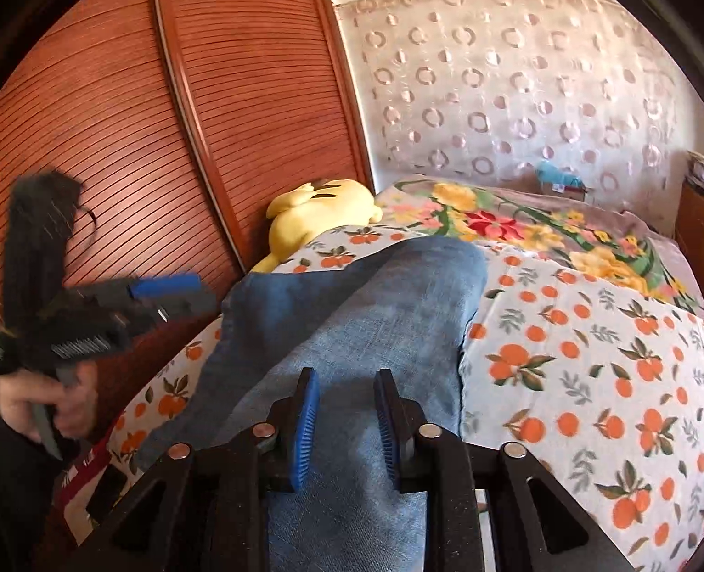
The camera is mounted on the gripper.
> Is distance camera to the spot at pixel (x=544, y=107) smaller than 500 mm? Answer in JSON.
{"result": false}
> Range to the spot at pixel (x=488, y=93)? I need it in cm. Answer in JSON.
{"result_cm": 136.4}
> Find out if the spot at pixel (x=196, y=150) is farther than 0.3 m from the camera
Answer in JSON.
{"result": true}
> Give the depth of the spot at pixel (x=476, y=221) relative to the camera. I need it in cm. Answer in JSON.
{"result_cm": 93.4}
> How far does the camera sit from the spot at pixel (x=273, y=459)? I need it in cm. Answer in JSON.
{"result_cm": 6.7}
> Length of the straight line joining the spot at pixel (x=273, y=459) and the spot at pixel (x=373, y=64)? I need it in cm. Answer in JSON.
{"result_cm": 227.7}
